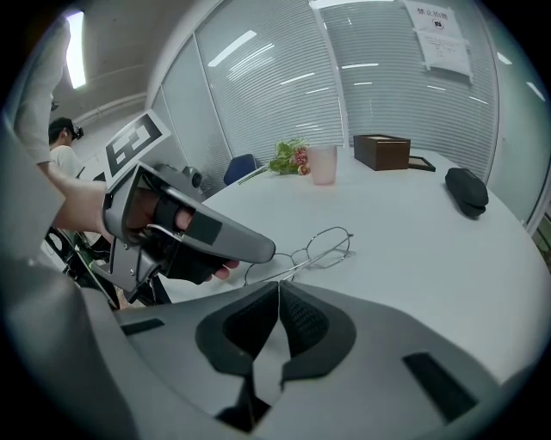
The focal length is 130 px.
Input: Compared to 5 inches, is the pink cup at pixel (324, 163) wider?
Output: no
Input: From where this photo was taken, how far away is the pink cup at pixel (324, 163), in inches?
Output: 11.3 inches
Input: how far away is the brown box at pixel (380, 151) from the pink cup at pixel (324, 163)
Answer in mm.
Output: 204 millimeters
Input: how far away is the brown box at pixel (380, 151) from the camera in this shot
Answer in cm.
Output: 30.1 centimeters
